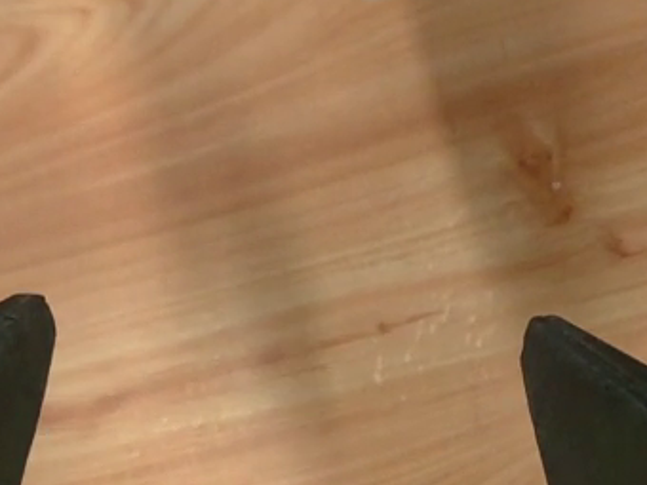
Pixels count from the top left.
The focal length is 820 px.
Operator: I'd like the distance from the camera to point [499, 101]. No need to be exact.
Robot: 26 cm
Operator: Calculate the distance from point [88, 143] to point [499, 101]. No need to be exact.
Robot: 13 cm
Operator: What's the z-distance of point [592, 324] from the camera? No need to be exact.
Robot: 26 cm
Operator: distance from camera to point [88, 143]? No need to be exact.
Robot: 27 cm
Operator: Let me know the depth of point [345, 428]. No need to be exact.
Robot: 26 cm
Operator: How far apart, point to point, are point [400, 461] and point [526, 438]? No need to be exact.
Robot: 4 cm
